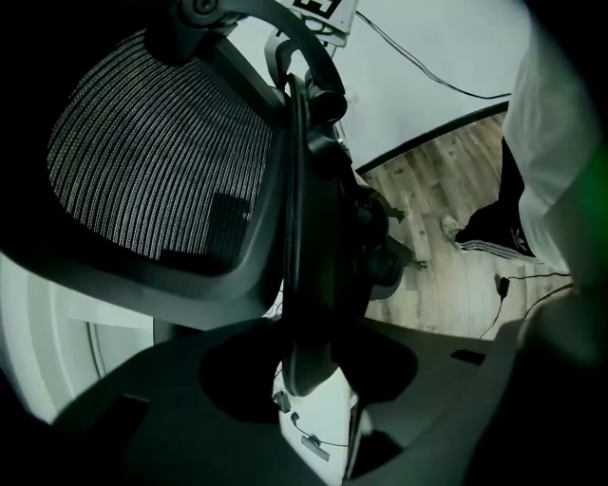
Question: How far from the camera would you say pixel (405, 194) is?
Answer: Around 35.1 inches.

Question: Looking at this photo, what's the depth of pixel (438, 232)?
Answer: Around 28.1 inches.

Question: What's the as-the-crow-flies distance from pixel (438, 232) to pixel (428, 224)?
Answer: Around 3.1 inches.

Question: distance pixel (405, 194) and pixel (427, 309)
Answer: Around 31.7 inches.

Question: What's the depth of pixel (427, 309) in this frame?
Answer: Around 27.3 inches.

